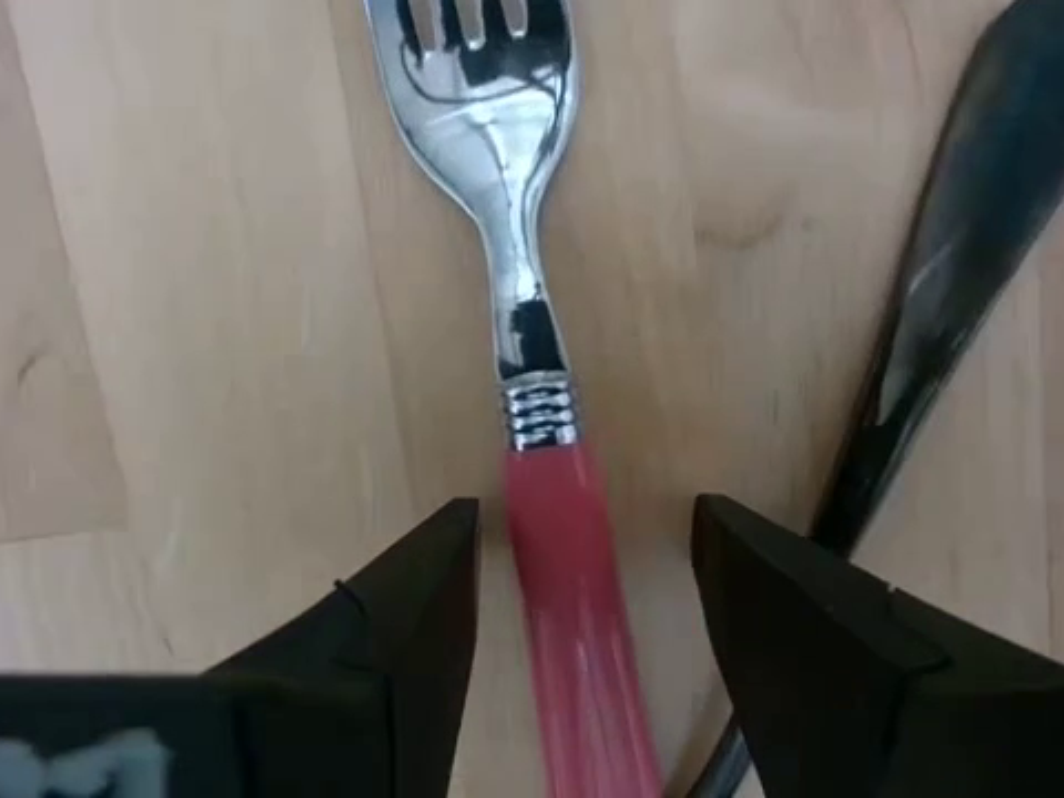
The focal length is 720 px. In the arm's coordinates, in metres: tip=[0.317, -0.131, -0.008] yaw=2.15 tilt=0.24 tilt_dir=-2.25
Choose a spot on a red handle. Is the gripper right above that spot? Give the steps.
Red handle: pixel (568, 621)
Going straight down, the gripper lands at: (587, 523)
Gap right in the image ≈ -0.002 m
Gap up in the image ≈ -0.014 m
Image right, in the arm's axes = (cos(yaw), sin(yaw)) = (cos(2.15), sin(2.15)) = (-0.547, 0.837)
Image up, in the arm's axes = (-sin(yaw), cos(yaw)) = (-0.837, -0.547)
Move = gap right × image right + gap up × image up = -0.002 × (-0.547, 0.837) + (-0.014) × (-0.837, -0.547) = (0.013, 0.006) m
Target = tip + move = (0.317, -0.131) + (0.013, 0.006) = (0.330, -0.125) m
Distance to move = √(0.013² + 0.006²) = 0.014 m
Lined up (within 0.02 m)? 0.014 < 0.02, so yes
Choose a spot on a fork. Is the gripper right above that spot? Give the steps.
Fork: pixel (526, 264)
Going straight down, the gripper lands at: (587, 523)
Gap right in the image ≈ -0.009 m
Gap up in the image ≈ 0.038 m
Image right, in the arm's axes = (cos(yaw), sin(yaw)) = (cos(2.15), sin(2.15)) = (-0.547, 0.837)
Image up, in the arm's axes = (-sin(yaw), cos(yaw)) = (-0.837, -0.547)
Move = gap right × image right + gap up × image up = -0.009 × (-0.547, 0.837) + 0.038 × (-0.837, -0.547) = (-0.027, -0.028) m
Target = tip + move = (0.317, -0.131) + (-0.027, -0.028) = (0.290, -0.159) m
Distance to move = √((-0.027)² + (-0.028)²) = 0.039 m
Lined up (within 0.02 m)? 0.039 ≥ 0.02, so no
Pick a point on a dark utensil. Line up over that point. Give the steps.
Dark utensil: pixel (978, 244)
Going straight down, the gripper lands at: (587, 523)
Gap right in the image ≈ 0.054 m
Gap up in the image ≈ 0.041 m
Image right, in the arm's axes = (cos(yaw), sin(yaw)) = (cos(2.15), sin(2.15)) = (-0.547, 0.837)
Image up, in the arm's axes = (-sin(yaw), cos(yaw)) = (-0.837, -0.547)
Move = gap right × image right + gap up × image up = 0.054 × (-0.547, 0.837) + 0.041 × (-0.837, -0.547) = (-0.064, 0.023) m
Target = tip + move = (0.317, -0.131) + (-0.064, 0.023) = (0.253, -0.108) m
Distance to move = √((-0.064)² + 0.023²) = 0.068 m
Lined up before the move (within 0.02 m)? 0.068 ≥ 0.02, so no
